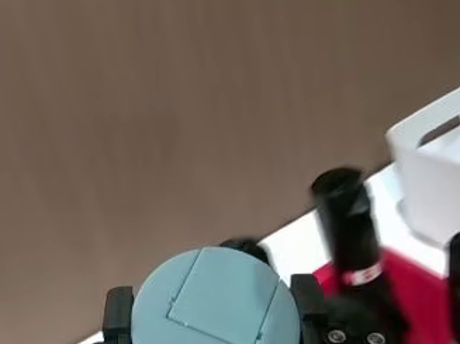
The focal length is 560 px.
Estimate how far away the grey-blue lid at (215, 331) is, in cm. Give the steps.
Real span ≈ 4.9 cm
Opposite edges: (132, 339), (299, 325)
Span in the image = √((299 - 132)² + (339 - 325)²) = 168 px
Distance = focal length · real span / span in the image = 560 · 4.9 / 168 = 16.3 cm
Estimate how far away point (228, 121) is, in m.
0.580
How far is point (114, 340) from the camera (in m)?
0.165
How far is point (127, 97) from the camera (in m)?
0.516
